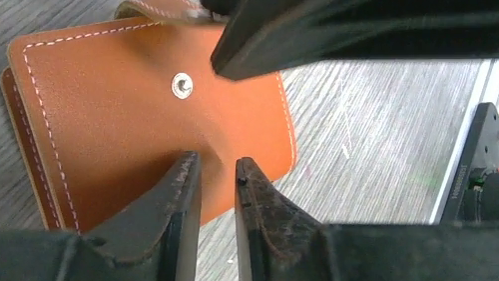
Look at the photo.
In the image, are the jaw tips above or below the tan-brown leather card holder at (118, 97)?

below

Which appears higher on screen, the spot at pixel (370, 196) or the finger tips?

the finger tips

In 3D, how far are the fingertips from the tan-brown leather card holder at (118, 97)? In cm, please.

4.1

